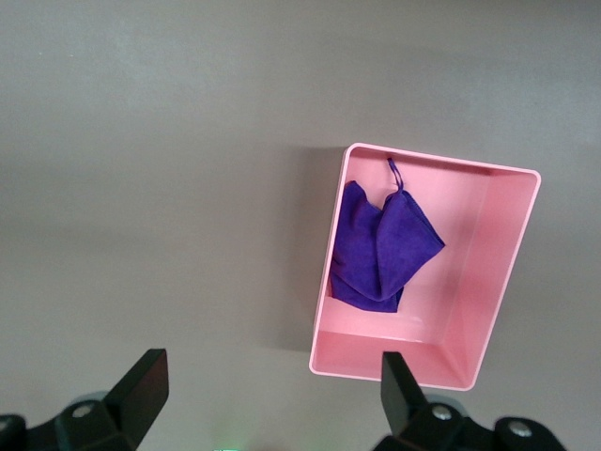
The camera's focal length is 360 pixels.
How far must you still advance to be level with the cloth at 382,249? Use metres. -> 0.373 m forward.
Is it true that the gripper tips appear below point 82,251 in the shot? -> Yes.
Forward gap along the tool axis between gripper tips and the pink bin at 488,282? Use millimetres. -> 345 mm ahead.
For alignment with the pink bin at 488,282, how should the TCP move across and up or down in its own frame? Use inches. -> It's 11.0 in to the right and 2.4 in down.
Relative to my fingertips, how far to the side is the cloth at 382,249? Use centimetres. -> Probably 13.2 cm to the right.
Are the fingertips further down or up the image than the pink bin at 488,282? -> The fingertips are further down in the image.
